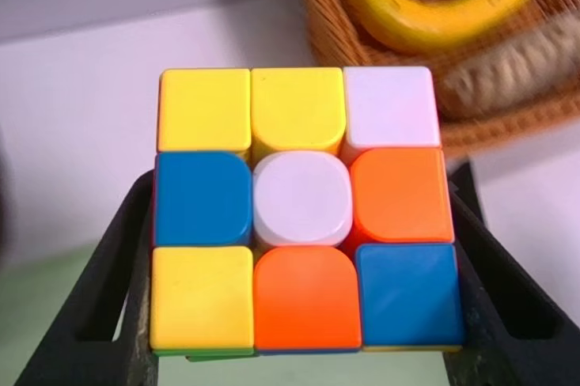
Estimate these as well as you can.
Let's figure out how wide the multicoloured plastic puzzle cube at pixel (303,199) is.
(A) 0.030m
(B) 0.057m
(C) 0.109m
B
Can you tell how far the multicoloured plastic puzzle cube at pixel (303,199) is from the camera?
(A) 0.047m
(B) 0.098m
B
